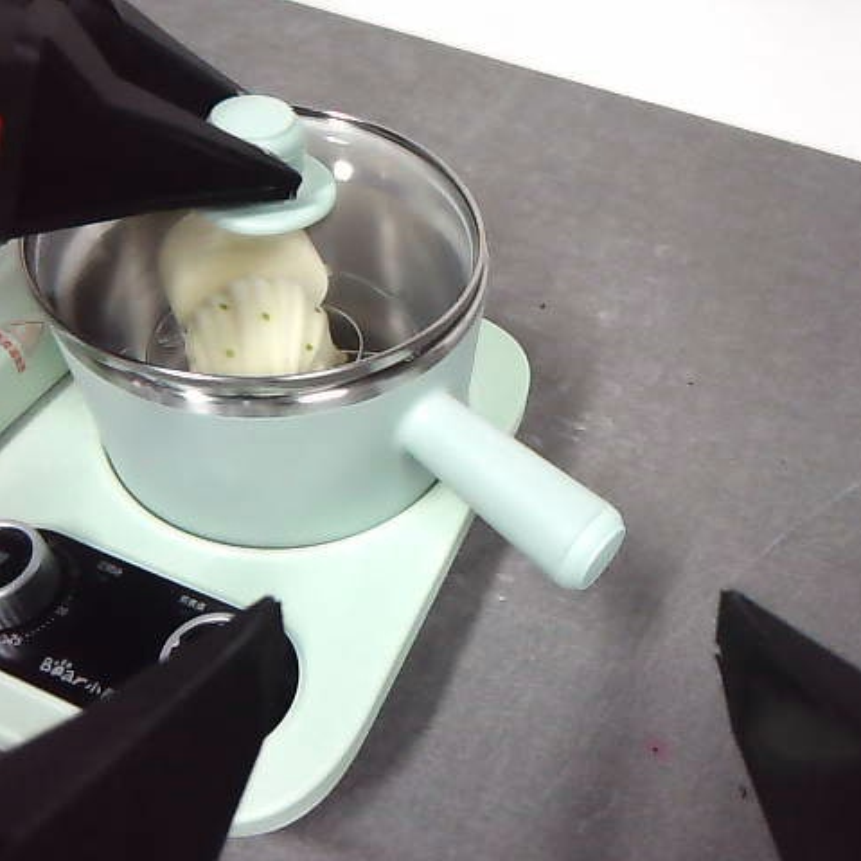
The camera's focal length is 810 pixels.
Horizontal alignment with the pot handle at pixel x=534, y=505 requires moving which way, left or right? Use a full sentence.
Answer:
To bring the tool in line with the pot handle at pixel x=534, y=505, nudge it right.
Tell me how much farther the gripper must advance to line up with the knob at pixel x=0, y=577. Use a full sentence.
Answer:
Along the tool axis, the knob at pixel x=0, y=577 sits beyond the tool tip by 12.9 centimetres.
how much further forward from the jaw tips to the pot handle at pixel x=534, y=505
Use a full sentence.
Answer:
The gripper's remaining advance to be level with the pot handle at pixel x=534, y=505 is 12.9 centimetres.
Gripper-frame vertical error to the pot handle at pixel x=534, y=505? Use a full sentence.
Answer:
The up/down offset of the pot handle at pixel x=534, y=505 from the tool axis, in the gripper's frame, is 4.5 centimetres down.
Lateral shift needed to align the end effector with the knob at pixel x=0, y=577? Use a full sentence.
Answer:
To line the gripper up with the knob at pixel x=0, y=577, it needs to move 16.5 centimetres to the left.
